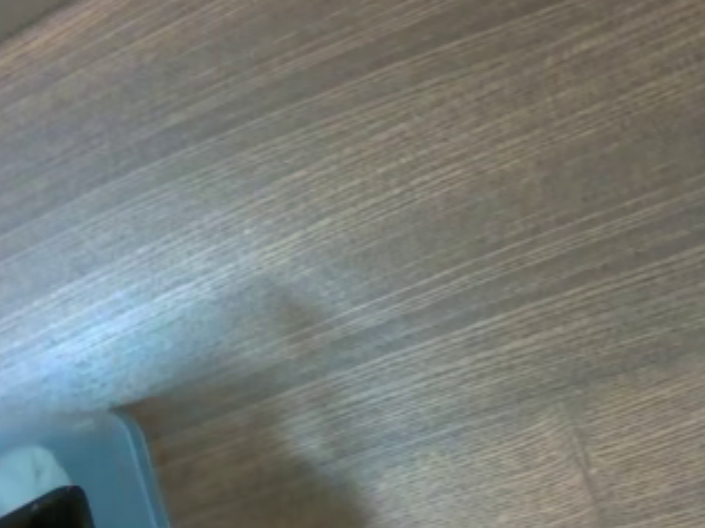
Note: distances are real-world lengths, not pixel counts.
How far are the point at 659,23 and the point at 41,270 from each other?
1.081ft

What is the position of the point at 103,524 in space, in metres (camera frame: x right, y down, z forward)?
(-0.108, 0.116, 0.340)

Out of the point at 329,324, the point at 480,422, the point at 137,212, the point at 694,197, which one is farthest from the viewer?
the point at 137,212

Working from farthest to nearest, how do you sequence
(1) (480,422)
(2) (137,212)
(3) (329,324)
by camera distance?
(2) (137,212)
(3) (329,324)
(1) (480,422)

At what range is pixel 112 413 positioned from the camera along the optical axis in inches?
15.13

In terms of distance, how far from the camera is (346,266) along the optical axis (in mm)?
340

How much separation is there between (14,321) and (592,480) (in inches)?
12.03

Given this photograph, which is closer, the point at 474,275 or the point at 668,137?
the point at 668,137

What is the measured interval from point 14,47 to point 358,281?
0.780 feet

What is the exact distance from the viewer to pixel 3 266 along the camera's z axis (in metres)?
0.415

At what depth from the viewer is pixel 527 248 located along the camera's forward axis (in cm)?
30.8

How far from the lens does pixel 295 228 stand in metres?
0.351

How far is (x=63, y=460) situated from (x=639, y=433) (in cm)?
24.8

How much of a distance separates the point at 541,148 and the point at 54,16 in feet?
0.895

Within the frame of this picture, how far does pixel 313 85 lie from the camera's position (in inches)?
13.84

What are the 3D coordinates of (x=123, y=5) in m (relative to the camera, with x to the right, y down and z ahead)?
(-0.116, -0.134, 0.395)

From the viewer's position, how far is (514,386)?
1.008 ft

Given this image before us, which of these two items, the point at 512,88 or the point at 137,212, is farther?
the point at 137,212

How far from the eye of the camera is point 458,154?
12.69 inches

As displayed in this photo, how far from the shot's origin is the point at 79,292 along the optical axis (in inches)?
15.58

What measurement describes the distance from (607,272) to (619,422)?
63 mm

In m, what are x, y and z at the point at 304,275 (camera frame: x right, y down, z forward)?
(-0.021, 0.005, 0.348)

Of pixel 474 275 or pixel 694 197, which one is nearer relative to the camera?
pixel 694 197
